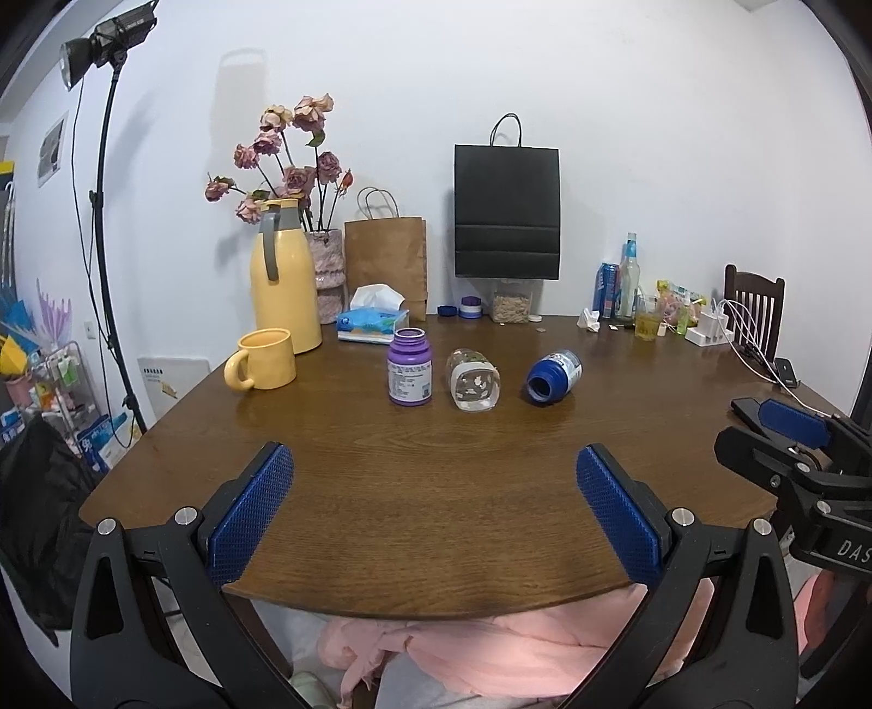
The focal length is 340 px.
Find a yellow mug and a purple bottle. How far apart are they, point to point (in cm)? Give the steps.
Yellow mug: at (265, 355), depth ≈ 47.8 cm
Purple bottle: at (410, 355), depth ≈ 44.0 cm
Difference across the image ≈ 23.1 cm
Depth difference = 47.8 − 44.0 = 3.8 cm
Total distance = √(difference across the image² + depth difference²) = √(23.1² + 3.8²) = 23.4 cm
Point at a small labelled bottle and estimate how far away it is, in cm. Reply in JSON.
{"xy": [555, 372], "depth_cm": 44.2}
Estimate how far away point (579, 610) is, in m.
0.197
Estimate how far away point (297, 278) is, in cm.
59.6
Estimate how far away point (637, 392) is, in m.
0.486
